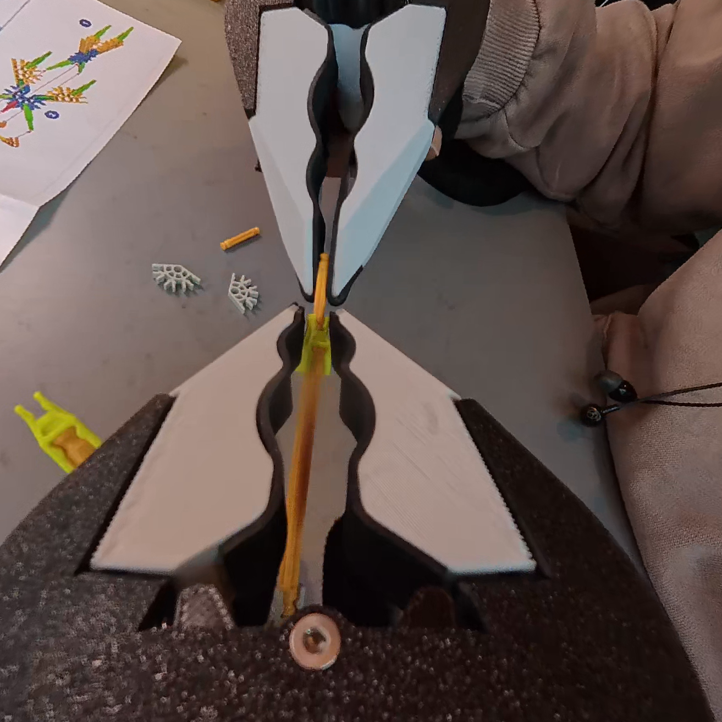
Operator: Give the depth of pixel (199,577) relative to the camera. [cm] Leave out the unit.
Robot: 6.2
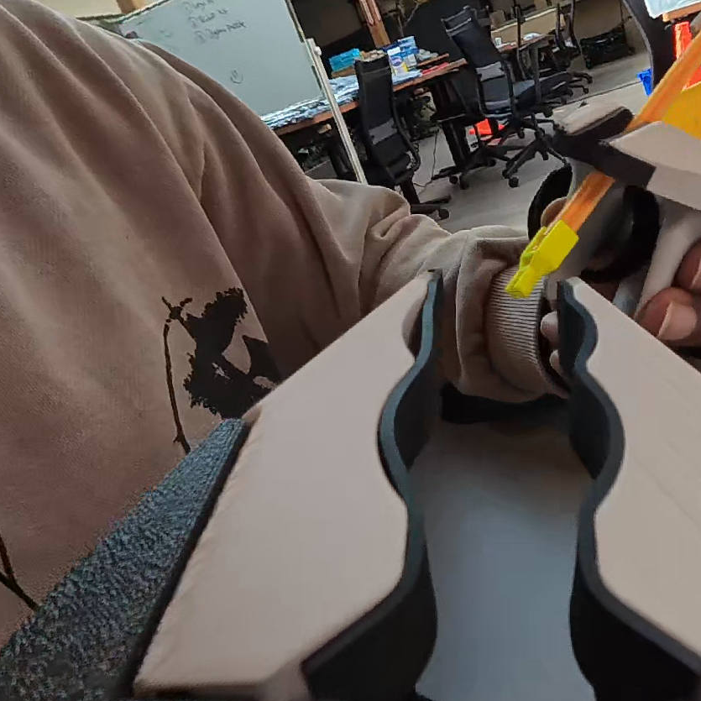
Operator: Give the depth of pixel (469,64) relative to the camera. [cm] Leave out the unit.
Robot: 419.0
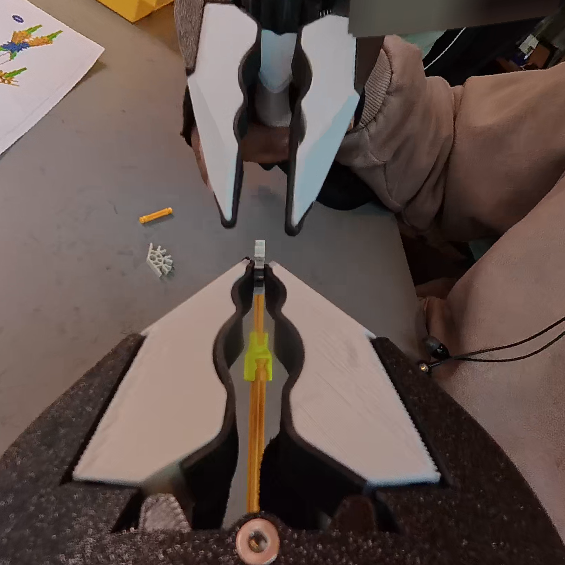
Operator: Give the depth of pixel (431,98) relative to the camera. [cm] Leave out the unit.
Robot: 35.6
